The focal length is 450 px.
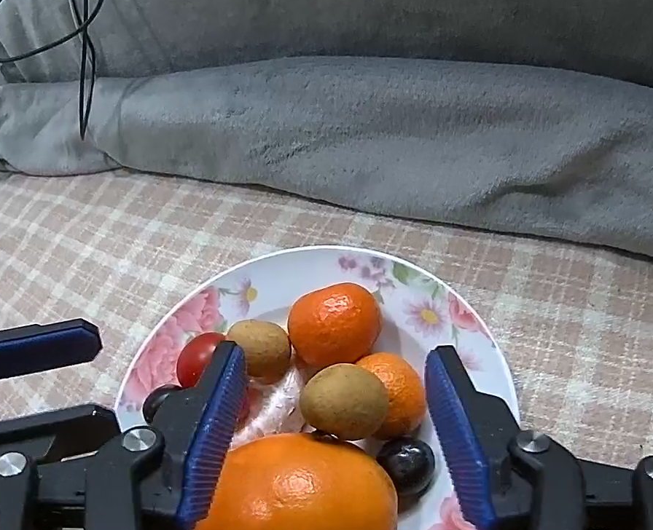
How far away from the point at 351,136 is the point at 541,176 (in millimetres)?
112

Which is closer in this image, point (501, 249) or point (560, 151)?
point (560, 151)

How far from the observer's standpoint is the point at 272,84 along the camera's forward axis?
0.265 meters

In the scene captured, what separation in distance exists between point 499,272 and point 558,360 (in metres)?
0.059

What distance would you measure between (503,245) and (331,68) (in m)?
0.144

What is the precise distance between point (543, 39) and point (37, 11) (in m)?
0.439

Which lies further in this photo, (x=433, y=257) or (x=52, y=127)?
(x=52, y=127)

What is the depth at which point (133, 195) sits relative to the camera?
348 mm

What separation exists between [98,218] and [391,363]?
0.938ft

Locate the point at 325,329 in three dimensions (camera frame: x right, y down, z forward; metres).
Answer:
(0.000, 0.026, 0.179)

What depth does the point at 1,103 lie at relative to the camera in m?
0.402

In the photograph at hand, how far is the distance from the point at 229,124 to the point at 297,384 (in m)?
0.176

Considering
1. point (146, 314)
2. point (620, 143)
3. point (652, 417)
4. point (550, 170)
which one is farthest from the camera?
point (146, 314)

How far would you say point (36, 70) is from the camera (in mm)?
400

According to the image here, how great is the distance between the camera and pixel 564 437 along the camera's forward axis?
0.170 meters

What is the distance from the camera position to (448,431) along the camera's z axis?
0.310ft

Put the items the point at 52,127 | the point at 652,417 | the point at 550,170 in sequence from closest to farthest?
the point at 652,417
the point at 550,170
the point at 52,127

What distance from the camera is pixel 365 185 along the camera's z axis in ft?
0.869

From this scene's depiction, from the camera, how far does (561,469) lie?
6.7cm

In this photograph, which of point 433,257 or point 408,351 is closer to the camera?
point 408,351

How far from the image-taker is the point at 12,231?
14.49 inches

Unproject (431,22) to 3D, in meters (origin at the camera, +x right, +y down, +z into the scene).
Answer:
(0.058, -0.132, 0.216)

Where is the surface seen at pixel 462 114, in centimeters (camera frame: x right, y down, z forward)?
(7.3, -8.0, 22.3)
